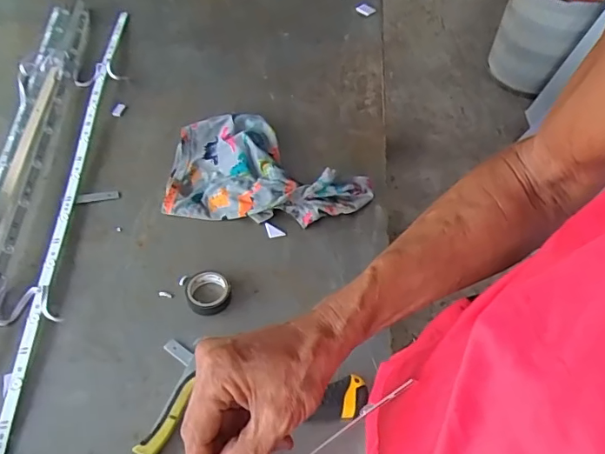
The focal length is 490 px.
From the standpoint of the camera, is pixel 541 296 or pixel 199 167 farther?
pixel 199 167

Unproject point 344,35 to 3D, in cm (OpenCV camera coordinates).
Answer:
(9.0, -40.9, 104.5)

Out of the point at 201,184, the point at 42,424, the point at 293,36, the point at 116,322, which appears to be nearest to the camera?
the point at 42,424

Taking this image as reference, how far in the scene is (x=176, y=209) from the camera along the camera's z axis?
0.683 metres

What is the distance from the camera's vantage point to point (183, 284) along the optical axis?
614 millimetres

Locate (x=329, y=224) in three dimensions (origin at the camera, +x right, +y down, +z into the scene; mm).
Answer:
(39, -3, 690)

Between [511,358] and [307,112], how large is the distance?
2.135 feet

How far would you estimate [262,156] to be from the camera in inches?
28.78

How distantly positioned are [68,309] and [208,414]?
13.89 inches

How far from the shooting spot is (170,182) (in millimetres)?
708

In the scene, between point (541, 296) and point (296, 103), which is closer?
point (541, 296)

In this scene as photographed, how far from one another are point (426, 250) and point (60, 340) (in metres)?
0.426

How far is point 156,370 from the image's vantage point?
545mm

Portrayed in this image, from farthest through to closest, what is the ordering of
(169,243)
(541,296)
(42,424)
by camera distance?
1. (169,243)
2. (42,424)
3. (541,296)

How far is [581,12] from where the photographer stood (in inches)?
78.41

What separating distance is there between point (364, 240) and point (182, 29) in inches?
23.64

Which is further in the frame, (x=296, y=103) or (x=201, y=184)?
(x=296, y=103)

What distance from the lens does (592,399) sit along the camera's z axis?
0.226m

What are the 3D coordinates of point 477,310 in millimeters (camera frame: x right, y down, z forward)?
(122, 58, 342)

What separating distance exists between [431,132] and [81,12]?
1440 mm

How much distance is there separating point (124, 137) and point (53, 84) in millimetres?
179

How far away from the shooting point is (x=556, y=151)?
0.349 m

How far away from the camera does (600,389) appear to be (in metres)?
0.223
